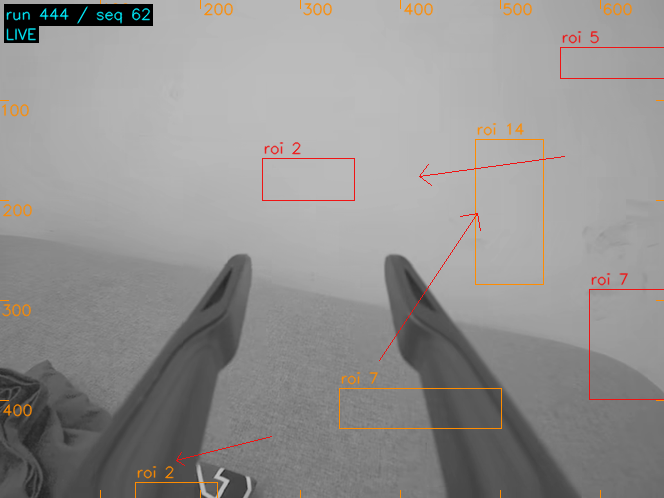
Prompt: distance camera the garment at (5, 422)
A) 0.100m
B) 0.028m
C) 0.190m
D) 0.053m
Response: C

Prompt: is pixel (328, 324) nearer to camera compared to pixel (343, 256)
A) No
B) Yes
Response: B

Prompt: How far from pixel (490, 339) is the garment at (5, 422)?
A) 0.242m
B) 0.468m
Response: B

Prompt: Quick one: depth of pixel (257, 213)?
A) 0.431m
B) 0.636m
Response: B

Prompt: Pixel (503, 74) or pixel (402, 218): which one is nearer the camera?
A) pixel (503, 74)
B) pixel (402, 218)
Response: A

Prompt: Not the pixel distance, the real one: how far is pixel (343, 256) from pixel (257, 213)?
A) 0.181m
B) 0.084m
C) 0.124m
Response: A

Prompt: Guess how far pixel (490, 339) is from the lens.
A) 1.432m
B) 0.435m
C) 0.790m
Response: B

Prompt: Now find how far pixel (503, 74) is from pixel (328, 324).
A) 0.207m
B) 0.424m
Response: B

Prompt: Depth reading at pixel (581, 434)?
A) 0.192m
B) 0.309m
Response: B

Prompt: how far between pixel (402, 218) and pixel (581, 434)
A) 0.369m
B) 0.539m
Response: A

